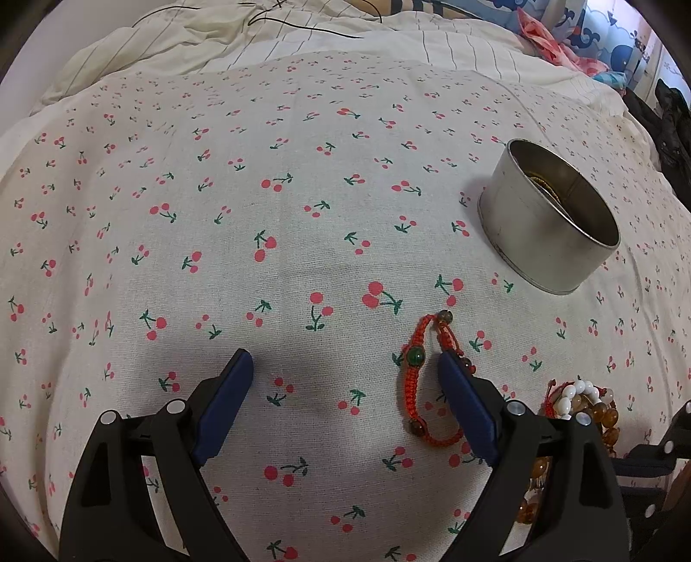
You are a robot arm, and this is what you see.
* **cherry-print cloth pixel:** column 216, row 216
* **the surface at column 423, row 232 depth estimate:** 14 centimeters
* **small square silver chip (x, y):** Small square silver chip not found
